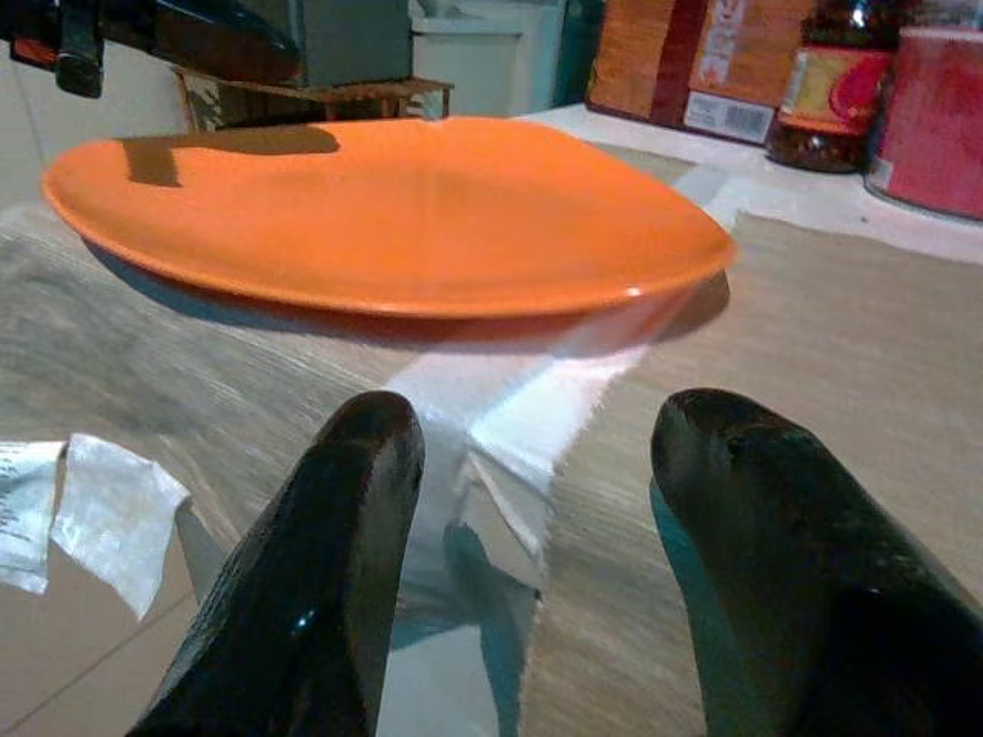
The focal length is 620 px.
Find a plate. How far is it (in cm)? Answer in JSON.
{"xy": [469, 185], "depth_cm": 28.3}
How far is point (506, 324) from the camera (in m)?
0.170
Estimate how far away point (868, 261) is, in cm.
25.2
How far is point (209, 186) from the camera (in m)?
0.250
